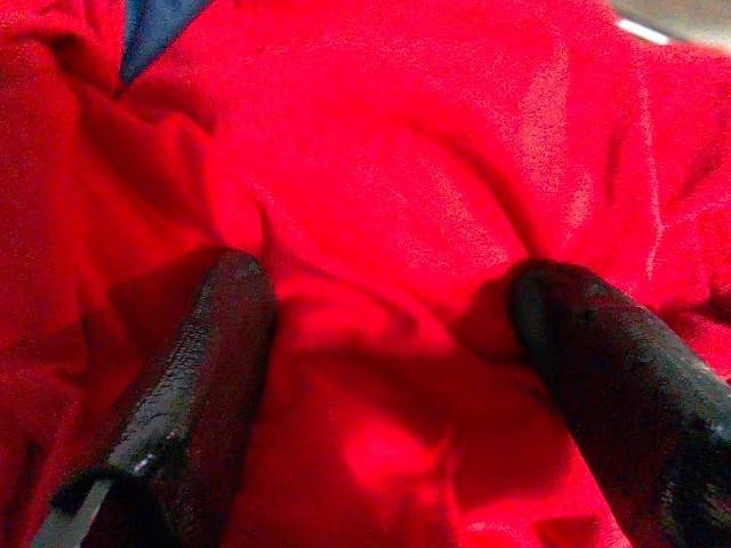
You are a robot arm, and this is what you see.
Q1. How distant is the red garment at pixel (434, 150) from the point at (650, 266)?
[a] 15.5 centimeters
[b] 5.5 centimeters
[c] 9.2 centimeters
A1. b

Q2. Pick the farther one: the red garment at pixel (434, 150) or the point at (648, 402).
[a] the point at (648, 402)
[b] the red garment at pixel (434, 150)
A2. b

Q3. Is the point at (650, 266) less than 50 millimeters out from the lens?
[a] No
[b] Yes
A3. a

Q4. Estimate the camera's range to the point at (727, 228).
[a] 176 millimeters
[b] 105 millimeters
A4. b

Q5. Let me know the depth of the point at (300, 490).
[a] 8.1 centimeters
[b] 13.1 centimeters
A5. a

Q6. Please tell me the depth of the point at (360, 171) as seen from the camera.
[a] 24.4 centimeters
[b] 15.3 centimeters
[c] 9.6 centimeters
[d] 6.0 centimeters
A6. c

